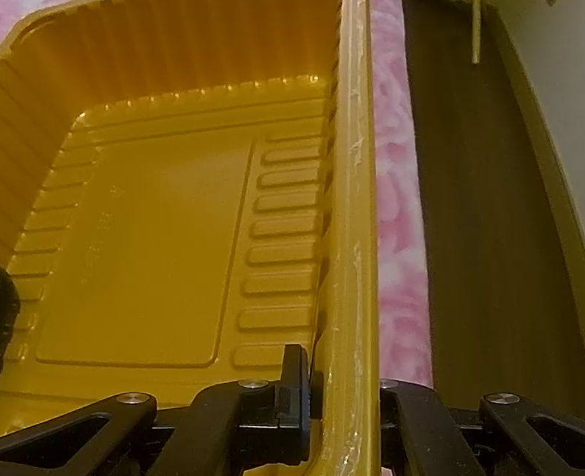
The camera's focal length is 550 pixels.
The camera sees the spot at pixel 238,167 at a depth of 234 millimetres.
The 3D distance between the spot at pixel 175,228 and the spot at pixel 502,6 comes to 2056 millimetres.
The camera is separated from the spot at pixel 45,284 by 234 millimetres.
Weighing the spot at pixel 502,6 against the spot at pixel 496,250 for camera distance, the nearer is the spot at pixel 496,250.
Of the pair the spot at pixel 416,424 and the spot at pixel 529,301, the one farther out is the spot at pixel 529,301.
